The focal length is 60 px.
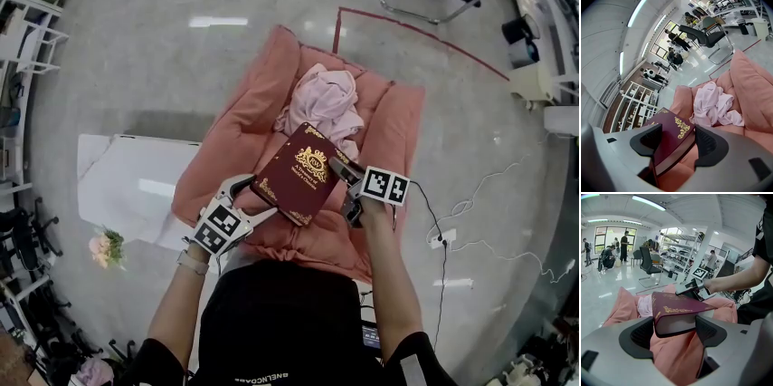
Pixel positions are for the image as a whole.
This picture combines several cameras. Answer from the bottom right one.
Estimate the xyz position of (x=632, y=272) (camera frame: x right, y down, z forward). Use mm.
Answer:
(-1817, -725, 1876)

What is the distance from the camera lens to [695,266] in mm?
2490

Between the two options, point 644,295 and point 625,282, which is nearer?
point 644,295

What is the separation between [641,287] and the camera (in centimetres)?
139.1

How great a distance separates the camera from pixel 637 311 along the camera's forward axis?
0.434 m

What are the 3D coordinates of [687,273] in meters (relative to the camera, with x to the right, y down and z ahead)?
(0.560, -0.889, 2.871)

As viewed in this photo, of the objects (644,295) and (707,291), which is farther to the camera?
(644,295)

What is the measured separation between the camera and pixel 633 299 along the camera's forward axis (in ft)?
1.420

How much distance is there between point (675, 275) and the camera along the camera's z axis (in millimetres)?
2433

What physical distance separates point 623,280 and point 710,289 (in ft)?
6.998

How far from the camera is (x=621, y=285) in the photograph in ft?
3.886

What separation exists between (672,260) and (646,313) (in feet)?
9.212

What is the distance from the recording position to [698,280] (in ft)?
0.840

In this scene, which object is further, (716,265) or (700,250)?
(716,265)

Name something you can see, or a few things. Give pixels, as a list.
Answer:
- maroon gold-stamped book [678,310]
- distant pale metal shelving [678,250]

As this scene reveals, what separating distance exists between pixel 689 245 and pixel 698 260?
2.624 ft

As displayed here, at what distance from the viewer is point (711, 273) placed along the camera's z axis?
3934mm

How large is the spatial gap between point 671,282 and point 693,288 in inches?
79.36
